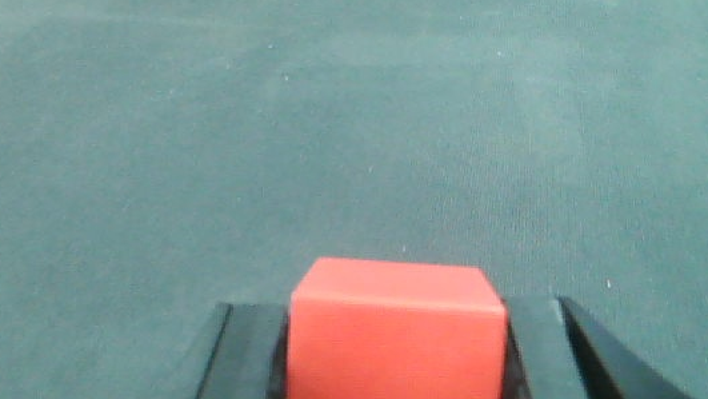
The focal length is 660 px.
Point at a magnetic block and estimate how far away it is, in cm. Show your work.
Position in the image: (395, 346)
Opposite edges: (288, 381), (498, 390)
Apparent size = sqrt((498 - 288)^2 + (390 - 381)^2) = 210 px
True size ≈ 2.9 cm
Depth = focal length * true size / apparent size = 660 * 2.9 / 210 = 9.1 cm
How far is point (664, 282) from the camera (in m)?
0.43
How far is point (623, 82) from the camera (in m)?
0.63
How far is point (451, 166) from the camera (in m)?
0.53
